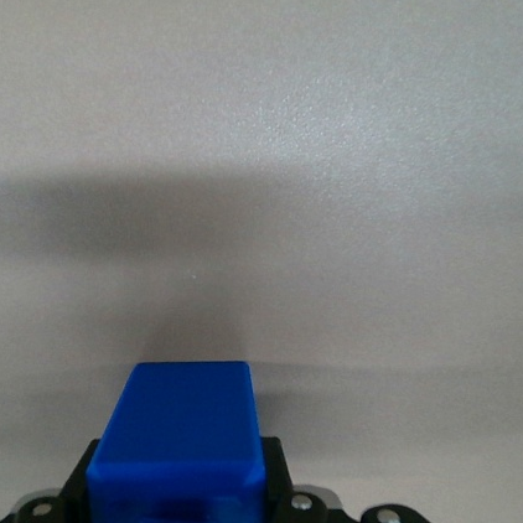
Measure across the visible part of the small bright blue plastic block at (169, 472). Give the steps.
Physical span ~ 4.4 cm
Opposite edges: (87, 472), (264, 472)
Span in the image = 264 - 87 = 177 px
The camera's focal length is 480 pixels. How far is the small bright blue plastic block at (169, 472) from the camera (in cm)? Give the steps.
Depth = focal length * physical span / span in the image = 480 * 4.4 / 177 = 11.9 cm
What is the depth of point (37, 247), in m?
0.18
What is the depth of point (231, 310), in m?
0.18
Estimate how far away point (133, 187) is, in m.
0.17
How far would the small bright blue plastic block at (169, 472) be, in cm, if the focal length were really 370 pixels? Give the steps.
Depth = focal length * physical span / span in the image = 370 * 4.4 / 177 = 9.2 cm
